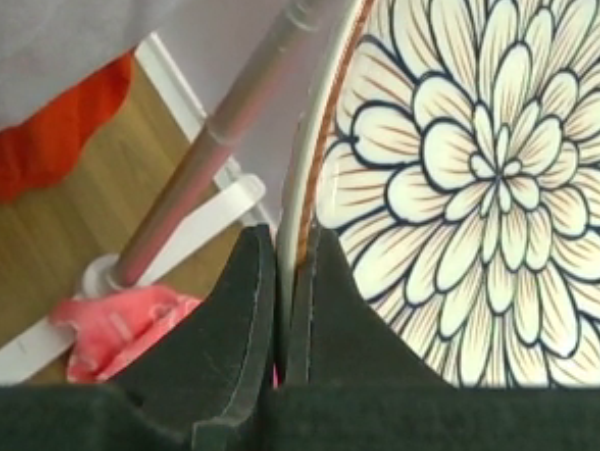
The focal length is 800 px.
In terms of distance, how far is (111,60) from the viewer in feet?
1.742

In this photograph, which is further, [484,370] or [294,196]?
[484,370]

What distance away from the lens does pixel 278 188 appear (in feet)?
2.570

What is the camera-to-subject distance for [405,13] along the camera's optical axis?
15.4 centimetres

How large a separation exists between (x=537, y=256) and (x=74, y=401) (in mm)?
195

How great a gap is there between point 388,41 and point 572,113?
0.266 ft

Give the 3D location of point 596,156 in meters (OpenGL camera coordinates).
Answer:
(0.085, 0.020, -0.224)

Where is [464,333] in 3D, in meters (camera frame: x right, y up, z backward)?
(0.040, -0.026, -0.194)

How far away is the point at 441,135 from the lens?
0.175 meters

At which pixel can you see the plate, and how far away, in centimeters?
[527,98], 19.7 centimeters

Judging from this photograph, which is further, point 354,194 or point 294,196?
point 354,194

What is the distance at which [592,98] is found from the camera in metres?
0.215

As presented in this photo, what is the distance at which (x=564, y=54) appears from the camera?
20.0cm

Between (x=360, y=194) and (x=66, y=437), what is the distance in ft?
0.420

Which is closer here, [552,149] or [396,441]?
[396,441]

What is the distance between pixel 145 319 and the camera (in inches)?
25.17

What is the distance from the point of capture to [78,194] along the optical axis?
0.711m
